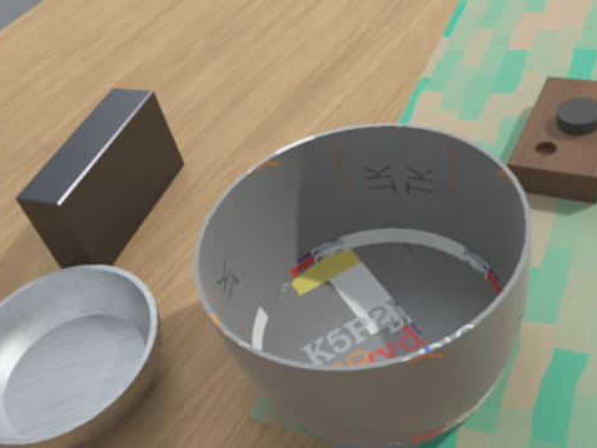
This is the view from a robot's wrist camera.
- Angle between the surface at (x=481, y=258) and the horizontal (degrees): 74°
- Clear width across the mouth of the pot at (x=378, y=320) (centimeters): 11.9 cm
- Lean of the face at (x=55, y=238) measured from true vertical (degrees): 0°
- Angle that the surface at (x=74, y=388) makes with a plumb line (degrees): 90°
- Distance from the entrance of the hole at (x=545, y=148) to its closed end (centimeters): 0.4 cm
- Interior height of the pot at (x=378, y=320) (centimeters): 6.2 cm
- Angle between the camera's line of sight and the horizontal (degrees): 43°
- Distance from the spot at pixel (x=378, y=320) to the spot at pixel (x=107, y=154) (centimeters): 16.2 cm
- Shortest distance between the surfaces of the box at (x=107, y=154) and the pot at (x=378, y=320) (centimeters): 9.3 cm
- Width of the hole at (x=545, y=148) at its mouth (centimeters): 1.0 cm
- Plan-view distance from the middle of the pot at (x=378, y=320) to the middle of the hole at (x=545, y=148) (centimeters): 12.3 cm
